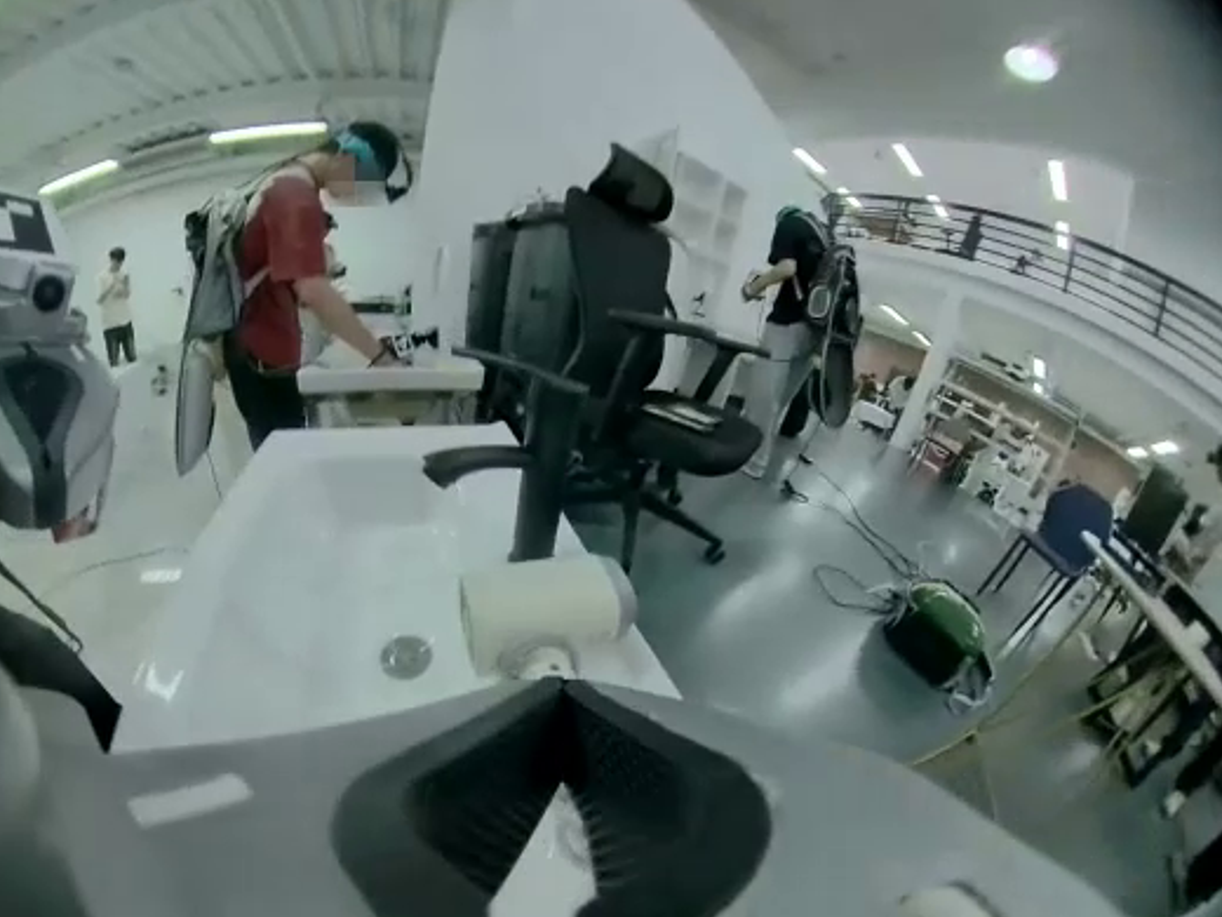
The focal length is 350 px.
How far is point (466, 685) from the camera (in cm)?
23.8
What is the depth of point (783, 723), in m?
0.689
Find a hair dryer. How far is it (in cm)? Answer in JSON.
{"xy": [546, 607], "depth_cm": 22.4}
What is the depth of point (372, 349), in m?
0.828
